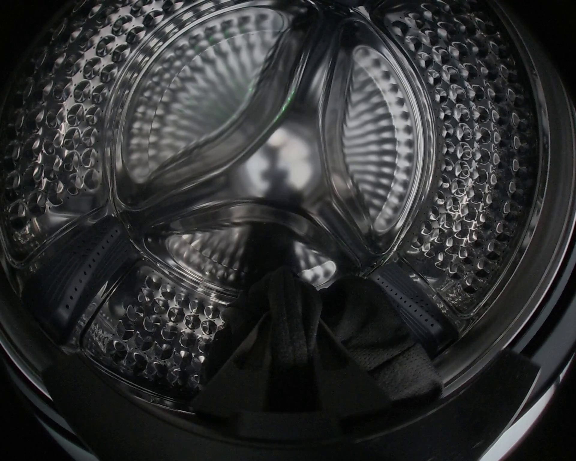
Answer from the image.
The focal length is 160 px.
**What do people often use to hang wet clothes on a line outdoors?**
Clothes pegs

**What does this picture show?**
It shows the inside of a laundry machine's metal drum with some dark fabric at the bottom and a gripper in front of it.

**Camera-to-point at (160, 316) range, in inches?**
6.4in.

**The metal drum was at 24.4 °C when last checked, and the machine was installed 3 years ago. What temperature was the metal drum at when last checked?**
It was at 24.4 °C.

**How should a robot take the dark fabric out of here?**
Pinch a fold of it firmly and pull it out slowly so it doesn't snag.

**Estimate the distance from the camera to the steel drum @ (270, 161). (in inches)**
6.1in.

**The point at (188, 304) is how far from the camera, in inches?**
8.3in.

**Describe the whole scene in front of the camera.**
The camera is looking into the shiny metal drum of a washing machine or dryer, with dimpled walls and a smooth three-armed shape at the back. Dark fabric lies at the bottom of the drum, and dark gripper fingers reach in from the lower edge. The surroundings are dim and mostly black.

